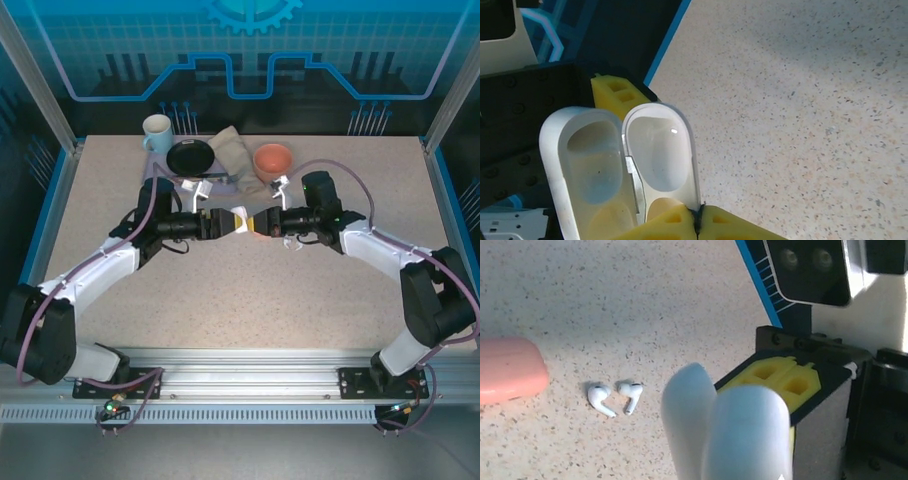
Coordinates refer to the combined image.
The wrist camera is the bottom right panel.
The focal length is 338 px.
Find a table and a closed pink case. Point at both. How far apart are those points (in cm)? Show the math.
Table: at (594, 273), depth ≈ 34.6 cm
Closed pink case: at (499, 368), depth ≈ 22.7 cm
Offset in the image plane ≈ 11.4 cm
Depth offset = 34.6 - 22.7 = 11.9 cm
Total distance = sqrt(offset in the image plane^2 + depth offset^2) = sqrt(11.4^2 + 11.9^2) = 16.5 cm
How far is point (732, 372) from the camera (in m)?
0.15
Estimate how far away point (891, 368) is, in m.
0.14
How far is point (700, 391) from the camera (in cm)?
9.1
